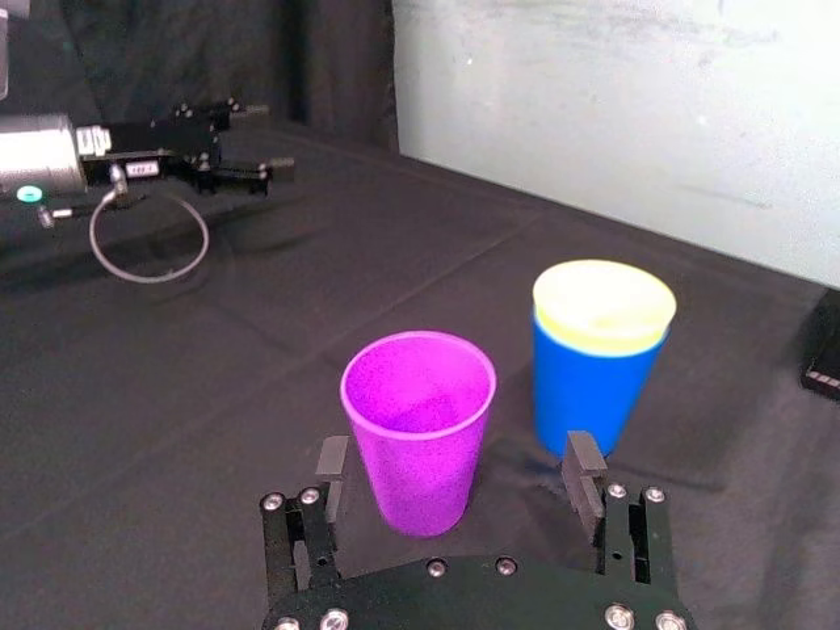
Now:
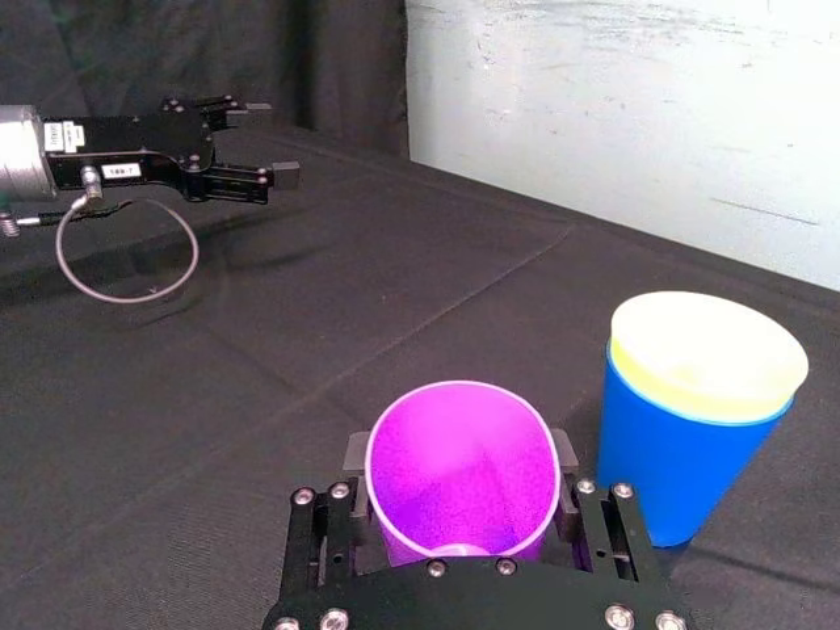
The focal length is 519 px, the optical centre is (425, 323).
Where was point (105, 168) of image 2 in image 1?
[129, 167]
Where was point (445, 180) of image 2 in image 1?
[428, 171]
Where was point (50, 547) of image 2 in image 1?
[105, 470]
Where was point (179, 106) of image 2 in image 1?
[188, 111]
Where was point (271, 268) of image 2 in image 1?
[271, 252]
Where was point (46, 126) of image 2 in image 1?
[78, 132]
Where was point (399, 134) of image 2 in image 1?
[388, 127]
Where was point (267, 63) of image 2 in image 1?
[262, 62]
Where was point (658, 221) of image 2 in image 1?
[629, 206]
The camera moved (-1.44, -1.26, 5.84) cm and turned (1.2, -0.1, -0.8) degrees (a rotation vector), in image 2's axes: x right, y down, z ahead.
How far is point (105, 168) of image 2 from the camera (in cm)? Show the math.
Match in image 1: (129, 167)
Lens distortion: small
Corrected for the turn = (129, 167) rotated by (-1.2, 0.1, 0.8) degrees = (134, 175)
Parallax in x = 134 - 105 = 29 px
Pixels from centre = 134 - 425 = -291 px
Depth = (focal length * move right - pixels from centre * move ahead) / parallax = (519 * (-1.44) - (-291) * 5.84) / 29 = (-747.36 - (-1699.44)) / 29 = 952.08 / 29 = 32.8 cm
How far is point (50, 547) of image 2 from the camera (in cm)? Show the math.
Match in image 1: (105, 470)
Lens distortion: small
Corrected for the turn = (105, 470) rotated by (-1.2, 0.1, 0.8) degrees = (102, 477)
Parallax in y = 477 - 547 = -70 px
Pixels from centre = 477 - 323 = 154 px
Depth = (focal length * move down - pixels from centre * move ahead) / parallax = (519 * (-1.26) - 154 * 5.84) / (-70) = (-653.94 - 899.36) / (-70) = -1553.3 / (-70) = 22.2 cm
